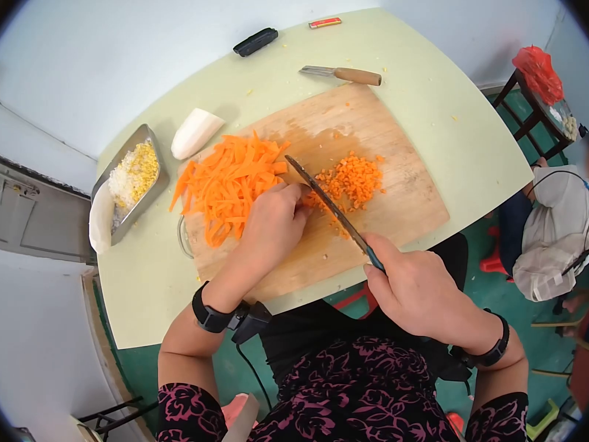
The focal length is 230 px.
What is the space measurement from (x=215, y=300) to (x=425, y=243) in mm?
286

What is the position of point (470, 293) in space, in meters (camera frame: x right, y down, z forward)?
(0.870, 0.356, 0.824)

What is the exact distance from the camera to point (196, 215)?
1.117 feet

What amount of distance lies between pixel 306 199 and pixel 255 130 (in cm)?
15.2

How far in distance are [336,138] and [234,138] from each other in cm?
16.7

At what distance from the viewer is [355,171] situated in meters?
0.296

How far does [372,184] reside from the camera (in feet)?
0.962

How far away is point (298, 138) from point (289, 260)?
183 millimetres

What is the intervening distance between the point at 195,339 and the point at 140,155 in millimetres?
392

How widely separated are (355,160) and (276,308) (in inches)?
9.40

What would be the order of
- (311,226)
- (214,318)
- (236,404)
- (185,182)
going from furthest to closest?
(236,404), (185,182), (311,226), (214,318)

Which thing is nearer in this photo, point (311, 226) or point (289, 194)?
point (289, 194)

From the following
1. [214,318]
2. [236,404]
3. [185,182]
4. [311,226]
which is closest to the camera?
[214,318]

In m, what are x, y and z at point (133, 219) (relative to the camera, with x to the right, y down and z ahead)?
(-0.333, -0.004, 0.385)

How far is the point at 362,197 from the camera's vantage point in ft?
0.954

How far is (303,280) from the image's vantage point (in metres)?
0.294

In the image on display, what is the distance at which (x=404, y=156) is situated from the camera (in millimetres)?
293

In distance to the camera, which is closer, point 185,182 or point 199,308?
point 199,308

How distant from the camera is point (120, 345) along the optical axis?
1.412 ft

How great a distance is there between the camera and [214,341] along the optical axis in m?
0.253

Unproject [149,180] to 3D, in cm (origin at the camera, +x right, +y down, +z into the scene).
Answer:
(-29.4, -8.2, 38.6)

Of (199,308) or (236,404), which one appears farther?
(236,404)

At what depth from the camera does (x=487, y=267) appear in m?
0.818
